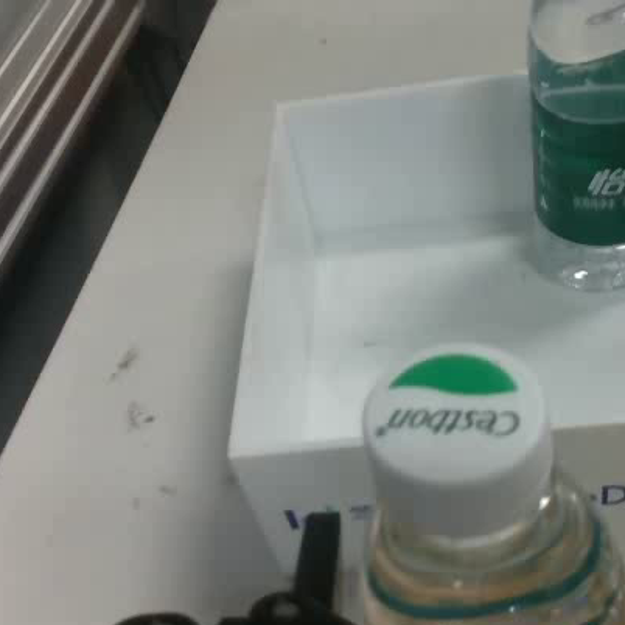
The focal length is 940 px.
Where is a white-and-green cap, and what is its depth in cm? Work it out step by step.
Location: (456, 418)
Edges: (440, 346), (476, 536)
Size in pixels = sqrt((476 - 440)^2 + (536 - 346)^2) = 193 px
True size: about 3.4 cm
Depth = focal length * true size / size in pixels = 940 * 3.4 / 193 = 16.6 cm
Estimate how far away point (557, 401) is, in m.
0.394
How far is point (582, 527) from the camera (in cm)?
18.5
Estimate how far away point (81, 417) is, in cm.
43.4
